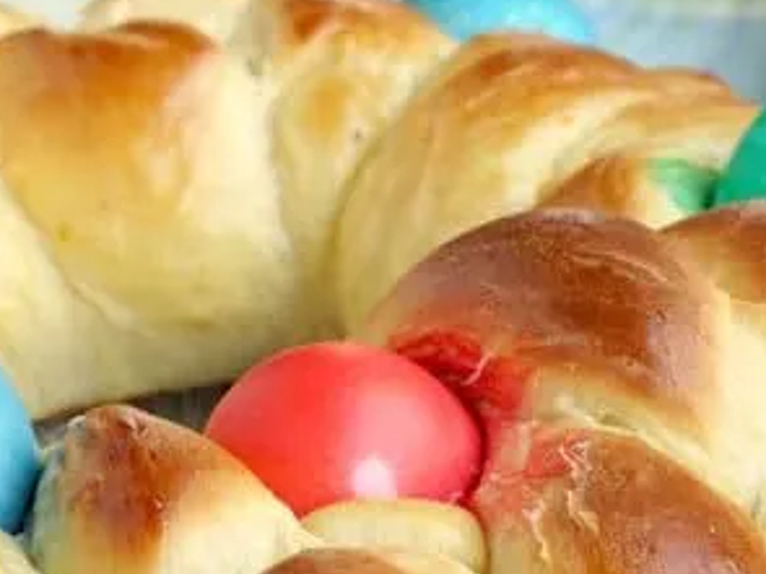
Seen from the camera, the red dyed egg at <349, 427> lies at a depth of 658 millimetres.
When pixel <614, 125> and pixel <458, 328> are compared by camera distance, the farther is pixel <614, 125>.
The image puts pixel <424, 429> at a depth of 665 millimetres.
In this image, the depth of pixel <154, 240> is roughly 831 millimetres.
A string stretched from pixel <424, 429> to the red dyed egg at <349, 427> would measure 15 millimetres.
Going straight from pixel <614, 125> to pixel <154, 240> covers 106 millimetres.
